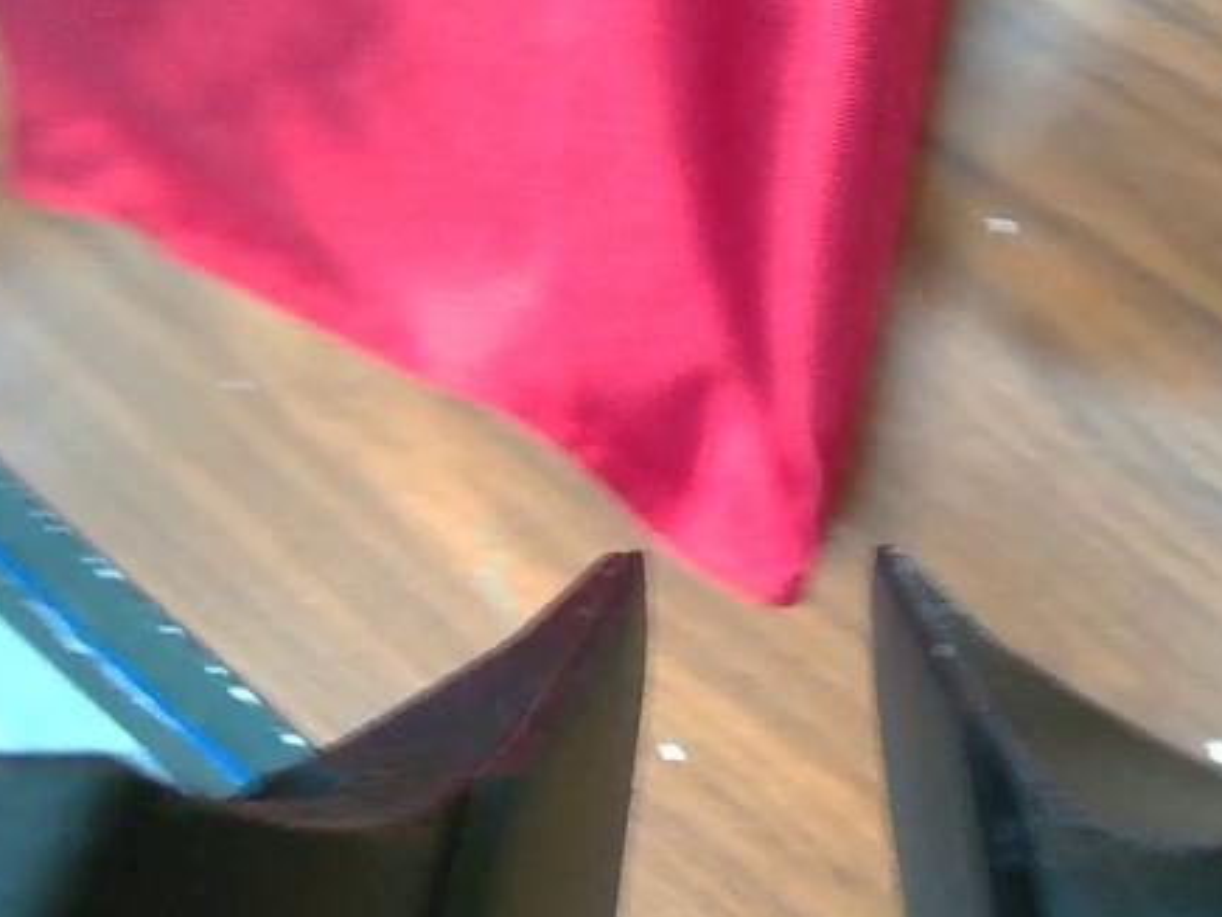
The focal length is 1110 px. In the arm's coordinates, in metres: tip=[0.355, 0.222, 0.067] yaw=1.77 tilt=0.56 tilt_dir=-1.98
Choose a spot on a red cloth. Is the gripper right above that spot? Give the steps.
Red cloth: at (514, 60)
Going straight down, the gripper lands at: (905, 391)
Offset right in the picture ≈ -0.074 m
Offset up in the picture ≈ 0.048 m
Picture right, in the arm's axes = (cos(yaw), sin(yaw)) = (cos(1.77), sin(1.77)) = (-0.198, 0.980)
Picture up, in the arm's axes = (-sin(yaw), cos(yaw)) = (-0.980, -0.198)
Move = offset right × picture right + offset up × picture up = -0.074 × (-0.198, 0.980) + 0.048 × (-0.980, -0.198) = (-0.032, -0.082) m
Target = tip + move = (0.355, 0.222) + (-0.032, -0.082) = (0.323, 0.140) m
Length of the move = √((-0.032)² + (-0.082)²) = 0.088 m
Lined up (within 0.02 m)? 0.088 ≥ 0.02, so no
